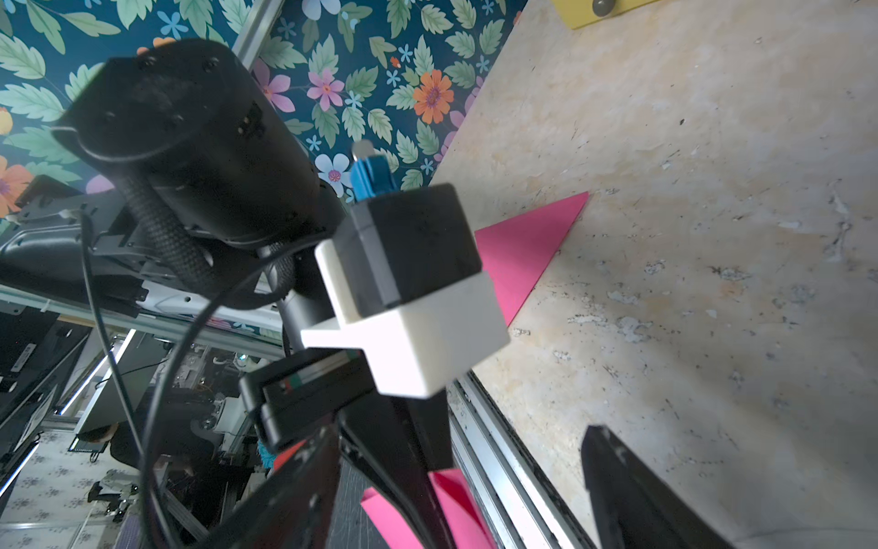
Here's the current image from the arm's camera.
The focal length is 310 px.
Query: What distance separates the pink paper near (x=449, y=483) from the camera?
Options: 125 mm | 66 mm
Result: 125 mm
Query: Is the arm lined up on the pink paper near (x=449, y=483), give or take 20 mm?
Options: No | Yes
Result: No
